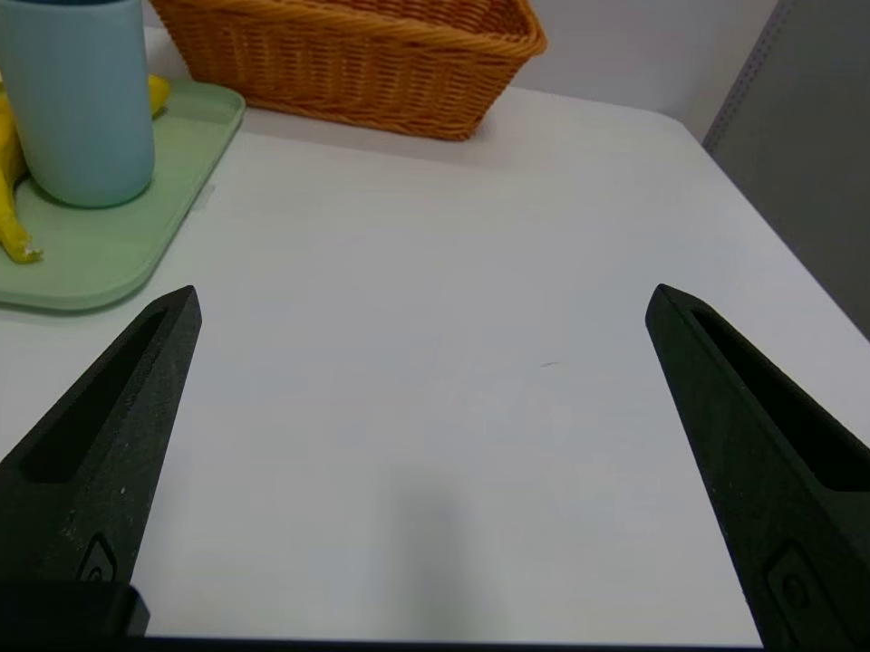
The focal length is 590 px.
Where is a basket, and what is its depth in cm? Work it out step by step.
Pixel: (400, 66)
Endpoints: (189, 70), (517, 70)
Span in the image = 517 - 189 = 328 px
Real span: about 24.4 cm
Depth = focal length * real span / span in the image = 590 * 24.4 / 328 = 43.9 cm
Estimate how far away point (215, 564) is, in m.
0.191
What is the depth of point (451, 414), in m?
0.252
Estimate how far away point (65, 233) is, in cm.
30.6
